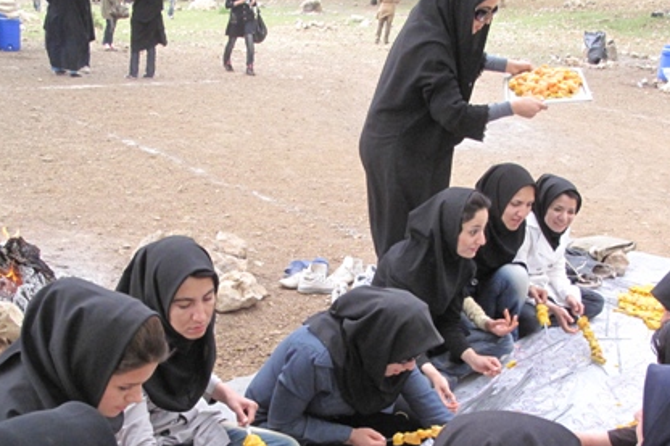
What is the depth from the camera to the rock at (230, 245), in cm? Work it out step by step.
Edges: (214, 239), (247, 249)
Physical size across the line of sight ≈ 24.8 cm
Apparent size = √((247 - 214)² + (249 - 239)²) = 34 px
Focal length ≈ 830 px
Depth = focal length × physical size / apparent size = 830 × 24.8 / 34 = 605.4 cm
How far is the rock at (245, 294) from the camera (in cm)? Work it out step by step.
Edges: (217, 292), (267, 292)
Physical size across the line of sight ≈ 32.5 cm
Apparent size = 267 - 217 = 50 px
Depth = focal length × physical size / apparent size = 830 × 32.5 / 50 = 539.5 cm
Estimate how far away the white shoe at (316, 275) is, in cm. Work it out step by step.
Edges: (297, 284), (332, 284)
Physical size across the line of sight ≈ 24.0 cm
Apparent size = 332 - 297 = 35 px
Depth = focal length × physical size / apparent size = 830 × 24.0 / 35 = 569.1 cm
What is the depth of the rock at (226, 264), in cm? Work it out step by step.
Edges: (213, 263), (248, 263)
Physical size across the line of sight ≈ 24.0 cm
Apparent size = 248 - 213 = 35 px
Depth = focal length × physical size / apparent size = 830 × 24.0 / 35 = 569.1 cm
